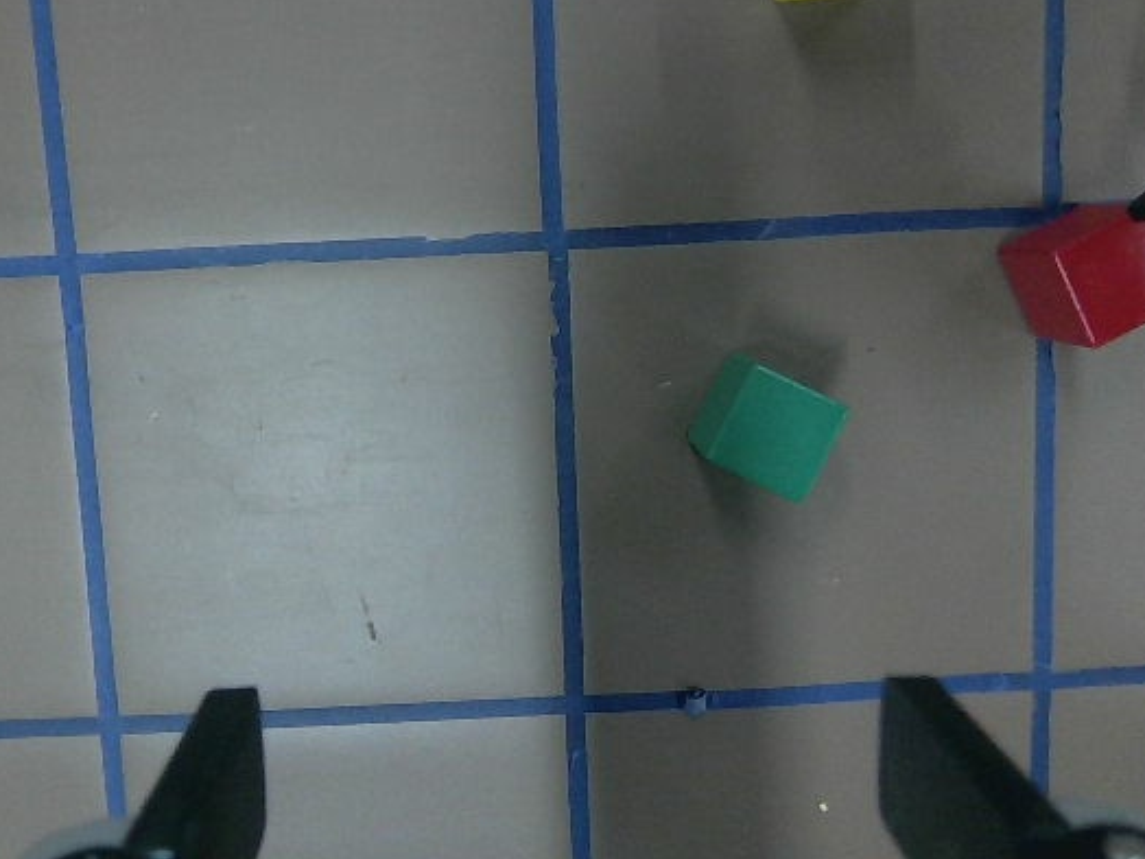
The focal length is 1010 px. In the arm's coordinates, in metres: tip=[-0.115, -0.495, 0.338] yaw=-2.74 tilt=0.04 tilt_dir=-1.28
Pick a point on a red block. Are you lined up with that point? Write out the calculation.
Red block: at (1093, 276)
Where the gripper would land: (512, 409)
Gap right in the picture: about 0.256 m
Gap up in the picture: about 0.061 m
Picture right, in the arm's axes = (cos(yaw), sin(yaw)) = (cos(-2.74), sin(-2.74)) = (-0.920, -0.391)
Picture up, in the arm's axes = (-sin(yaw), cos(yaw)) = (0.391, -0.920)
Move = gap right * picture right + gap up * picture up = 0.256 * (-0.920, -0.391) + 0.061 * (0.391, -0.920) = (-0.212, -0.156) m
Goal = tip + move = (-0.115, -0.495) + (-0.212, -0.156) = (-0.327, -0.651) m
Length of the move = sqrt((-0.212)^2 + (-0.156)^2) = 0.263 m
Lined up (within 0.02 m)? 0.263 >= 0.02, so no
